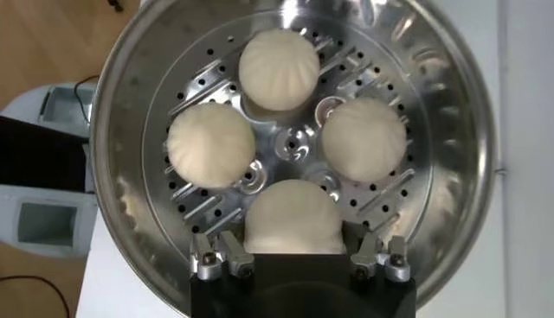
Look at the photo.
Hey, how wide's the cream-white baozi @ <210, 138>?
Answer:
roughly 75 millimetres
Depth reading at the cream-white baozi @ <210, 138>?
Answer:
235 millimetres.
